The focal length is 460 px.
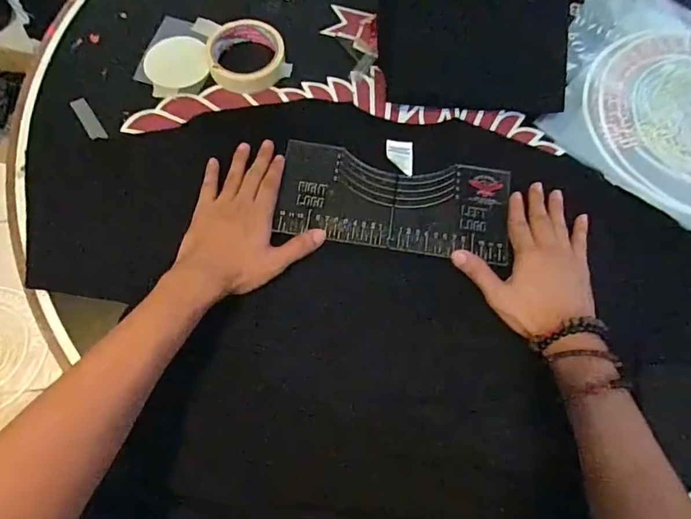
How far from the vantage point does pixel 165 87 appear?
0.568 m

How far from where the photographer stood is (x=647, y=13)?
0.660 m

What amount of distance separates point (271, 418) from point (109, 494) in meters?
0.151

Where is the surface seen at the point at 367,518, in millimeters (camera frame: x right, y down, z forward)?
(21, 242, 428)

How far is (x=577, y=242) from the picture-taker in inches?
19.67

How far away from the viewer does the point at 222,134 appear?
0.538 m

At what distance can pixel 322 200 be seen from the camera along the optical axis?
1.683ft

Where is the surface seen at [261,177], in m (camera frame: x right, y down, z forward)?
(-0.092, -0.091, 0.507)

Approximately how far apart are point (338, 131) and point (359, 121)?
31 millimetres

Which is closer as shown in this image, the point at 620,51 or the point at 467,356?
the point at 467,356

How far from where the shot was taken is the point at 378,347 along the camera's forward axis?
488 mm

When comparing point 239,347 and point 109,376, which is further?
point 239,347

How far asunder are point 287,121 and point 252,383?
12.04 inches

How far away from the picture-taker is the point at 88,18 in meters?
0.607

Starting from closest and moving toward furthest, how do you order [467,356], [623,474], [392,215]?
[623,474], [467,356], [392,215]

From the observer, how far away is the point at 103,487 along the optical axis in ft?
1.329

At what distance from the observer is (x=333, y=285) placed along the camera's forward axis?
0.501 meters

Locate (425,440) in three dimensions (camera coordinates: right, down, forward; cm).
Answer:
(7.9, 17.8, 45.0)

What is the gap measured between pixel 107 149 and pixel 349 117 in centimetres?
28.5

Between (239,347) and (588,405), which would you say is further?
(239,347)

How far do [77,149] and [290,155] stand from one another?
9.53 inches

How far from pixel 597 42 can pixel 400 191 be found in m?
0.385

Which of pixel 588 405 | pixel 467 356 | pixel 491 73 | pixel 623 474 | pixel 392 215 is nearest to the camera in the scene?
pixel 623 474
